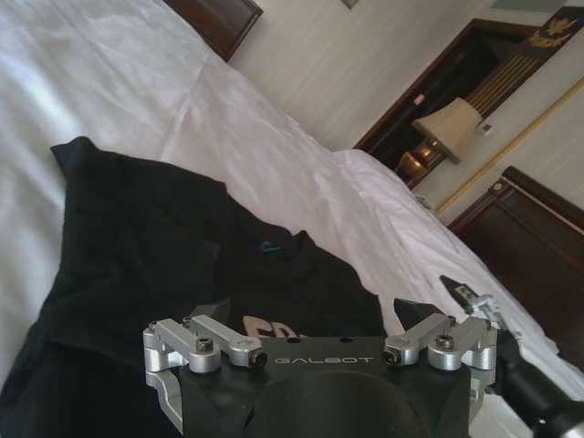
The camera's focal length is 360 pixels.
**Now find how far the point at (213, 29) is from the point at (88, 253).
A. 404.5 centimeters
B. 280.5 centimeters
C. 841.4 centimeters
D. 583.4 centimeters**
B. 280.5 centimeters

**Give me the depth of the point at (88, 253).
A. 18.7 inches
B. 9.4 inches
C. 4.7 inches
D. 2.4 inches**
B. 9.4 inches

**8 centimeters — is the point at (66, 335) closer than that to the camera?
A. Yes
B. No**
B. No

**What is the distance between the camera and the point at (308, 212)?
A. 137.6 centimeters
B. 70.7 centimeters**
B. 70.7 centimeters

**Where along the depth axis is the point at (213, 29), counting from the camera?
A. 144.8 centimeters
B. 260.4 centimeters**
B. 260.4 centimeters

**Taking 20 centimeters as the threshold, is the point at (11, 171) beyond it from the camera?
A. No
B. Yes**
B. Yes

